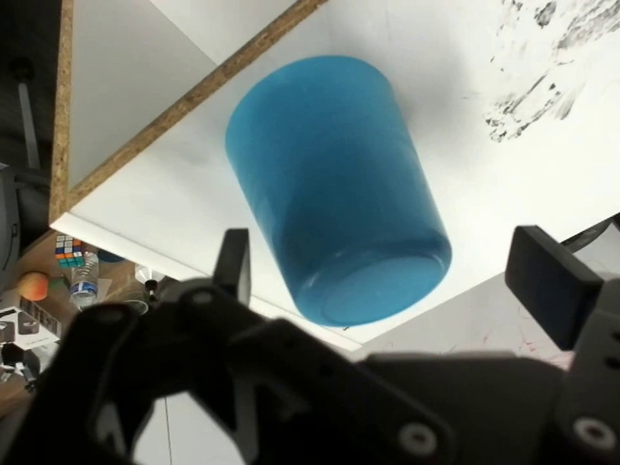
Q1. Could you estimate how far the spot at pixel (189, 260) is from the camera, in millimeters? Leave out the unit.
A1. 271

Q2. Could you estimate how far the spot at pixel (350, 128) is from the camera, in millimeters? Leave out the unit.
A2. 170

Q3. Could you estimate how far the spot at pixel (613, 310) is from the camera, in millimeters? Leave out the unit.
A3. 104

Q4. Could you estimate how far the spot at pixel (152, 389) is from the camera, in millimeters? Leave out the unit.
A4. 102

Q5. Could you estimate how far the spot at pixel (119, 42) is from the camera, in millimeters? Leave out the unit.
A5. 332

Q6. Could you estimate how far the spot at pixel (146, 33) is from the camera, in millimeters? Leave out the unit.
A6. 384

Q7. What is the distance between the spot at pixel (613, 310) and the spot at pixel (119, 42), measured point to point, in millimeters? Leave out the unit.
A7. 338

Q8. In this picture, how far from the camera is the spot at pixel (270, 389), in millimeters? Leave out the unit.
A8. 86

